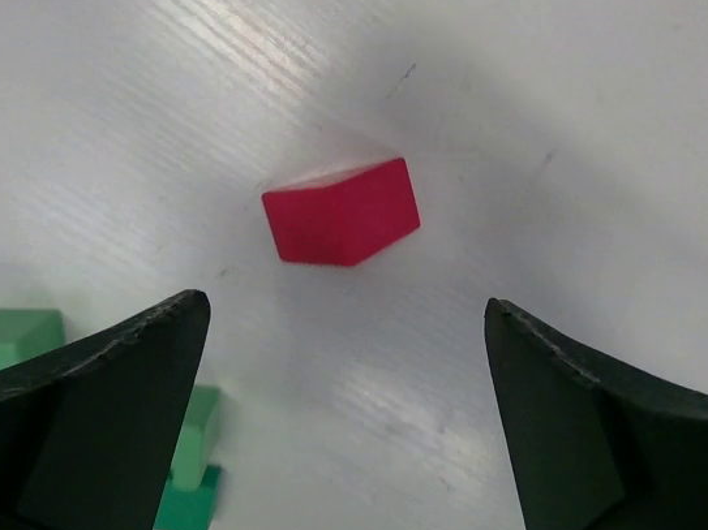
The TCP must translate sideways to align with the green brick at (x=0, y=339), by 12.5 centimetres to the left.
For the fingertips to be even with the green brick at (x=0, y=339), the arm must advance 0.8 centimetres.
